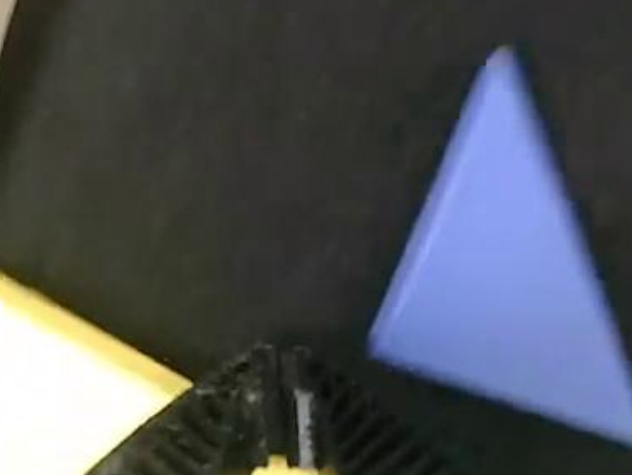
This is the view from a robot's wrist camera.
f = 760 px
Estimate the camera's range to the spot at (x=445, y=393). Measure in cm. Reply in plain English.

Looks like 12.5 cm.

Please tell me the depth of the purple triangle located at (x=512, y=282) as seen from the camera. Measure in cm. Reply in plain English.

About 11.2 cm from the camera.

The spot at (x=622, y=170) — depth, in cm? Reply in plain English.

Maybe 11.6 cm.

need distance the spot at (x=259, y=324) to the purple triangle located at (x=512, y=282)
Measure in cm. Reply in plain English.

I'd say 4.0 cm.

